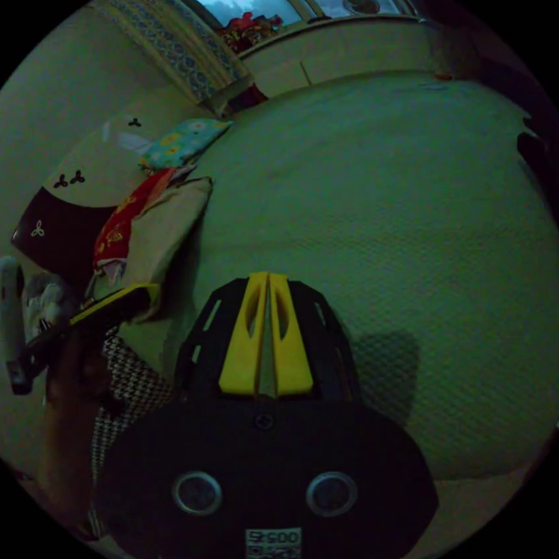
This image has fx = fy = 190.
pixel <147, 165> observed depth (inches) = 37.9
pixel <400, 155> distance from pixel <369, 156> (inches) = 2.4
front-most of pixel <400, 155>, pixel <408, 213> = pixel <408, 213>
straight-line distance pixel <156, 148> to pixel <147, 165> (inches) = 5.2
